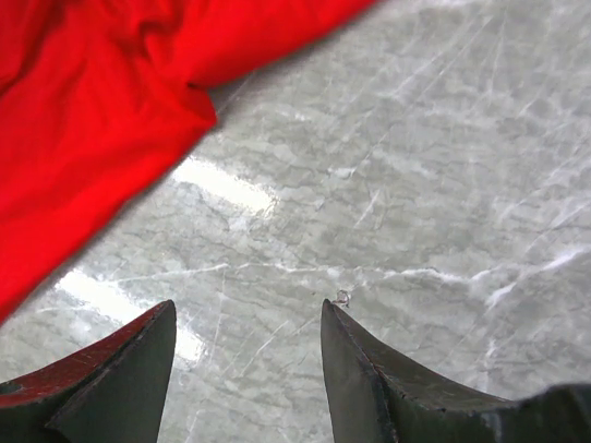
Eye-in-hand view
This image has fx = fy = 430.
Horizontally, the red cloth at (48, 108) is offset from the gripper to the left.
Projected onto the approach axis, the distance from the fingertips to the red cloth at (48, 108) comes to 8.3 in.
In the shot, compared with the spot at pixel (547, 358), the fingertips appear higher.
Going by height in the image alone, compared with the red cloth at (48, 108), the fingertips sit lower.
